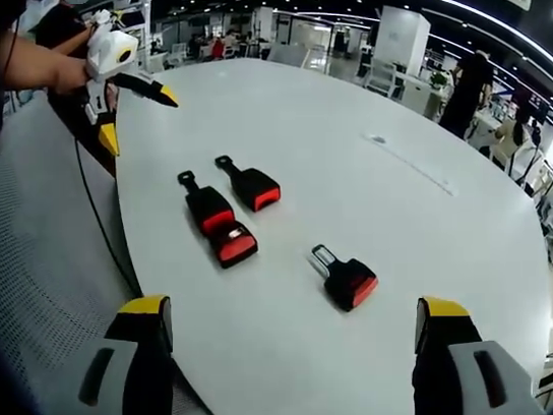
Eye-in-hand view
excess range of the spot at pixel (280, 36) relative to the spot at pixel (267, 191): 143.2 inches
proximity winner the spot at pixel (207, 56) vs the spot at pixel (420, 152): The spot at pixel (420, 152)
front-most of the spot at pixel (347, 346), the spot at pixel (191, 263): The spot at pixel (347, 346)
viewer distance to the spot at pixel (278, 31): 151.5 inches
